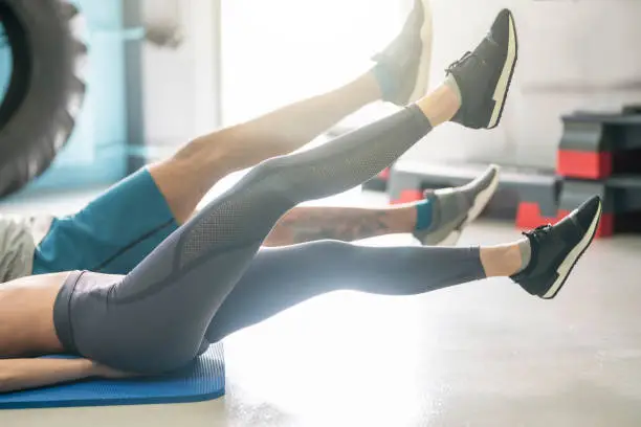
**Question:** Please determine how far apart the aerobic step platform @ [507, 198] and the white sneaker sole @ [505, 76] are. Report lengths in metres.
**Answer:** 1.91

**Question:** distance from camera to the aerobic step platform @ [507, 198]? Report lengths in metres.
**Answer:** 4.45

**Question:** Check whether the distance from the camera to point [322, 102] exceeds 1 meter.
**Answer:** Yes

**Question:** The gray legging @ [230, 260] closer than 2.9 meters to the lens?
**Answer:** Yes

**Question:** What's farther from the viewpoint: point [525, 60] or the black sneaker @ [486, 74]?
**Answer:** point [525, 60]

